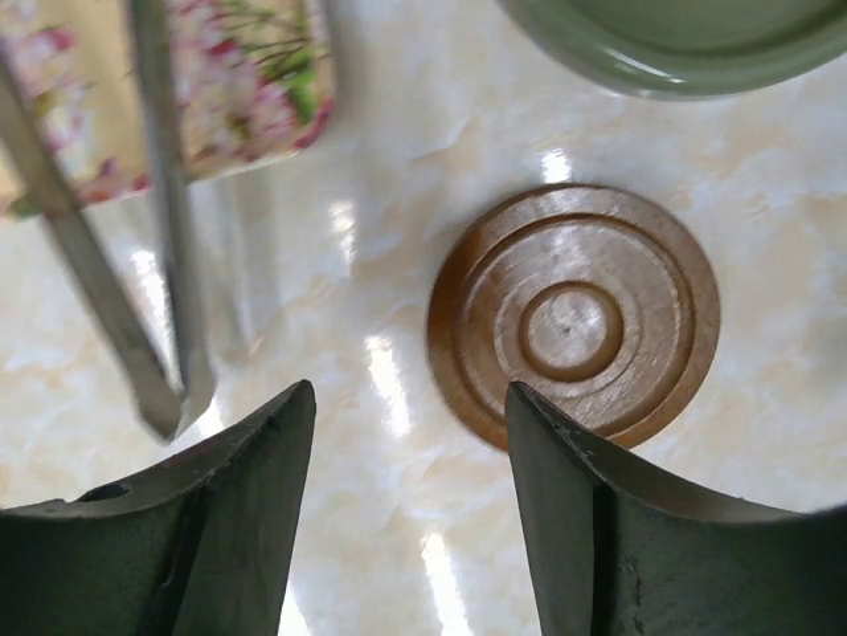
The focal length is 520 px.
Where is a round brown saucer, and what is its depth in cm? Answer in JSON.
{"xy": [577, 292], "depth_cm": 20.0}
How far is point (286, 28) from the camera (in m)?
0.173
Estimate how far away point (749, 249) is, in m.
0.194
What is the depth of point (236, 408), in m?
0.219
